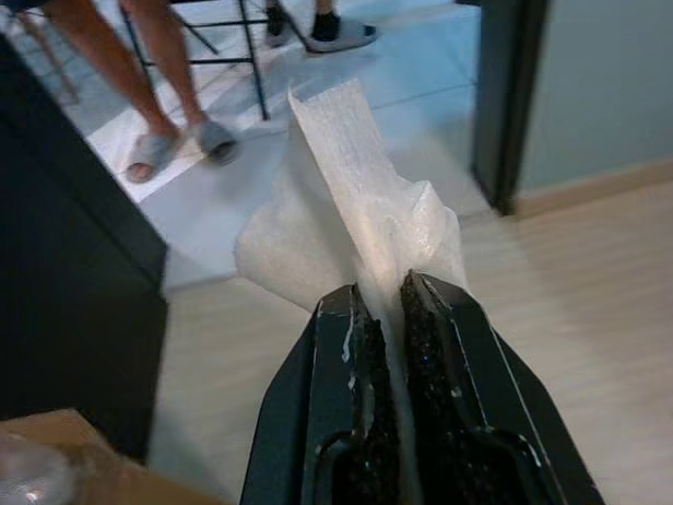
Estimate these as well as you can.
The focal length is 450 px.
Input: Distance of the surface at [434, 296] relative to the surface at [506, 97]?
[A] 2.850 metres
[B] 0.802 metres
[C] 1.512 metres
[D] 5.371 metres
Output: B
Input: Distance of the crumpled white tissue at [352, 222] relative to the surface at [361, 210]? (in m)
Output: 0.004 metres
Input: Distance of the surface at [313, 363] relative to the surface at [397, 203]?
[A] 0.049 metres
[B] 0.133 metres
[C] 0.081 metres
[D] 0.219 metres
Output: A
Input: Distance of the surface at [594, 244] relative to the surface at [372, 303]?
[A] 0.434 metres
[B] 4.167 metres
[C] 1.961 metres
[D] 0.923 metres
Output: D
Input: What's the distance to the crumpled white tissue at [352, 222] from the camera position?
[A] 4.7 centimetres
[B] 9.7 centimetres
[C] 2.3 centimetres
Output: B
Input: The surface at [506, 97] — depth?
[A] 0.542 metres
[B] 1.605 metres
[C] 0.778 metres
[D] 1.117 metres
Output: C
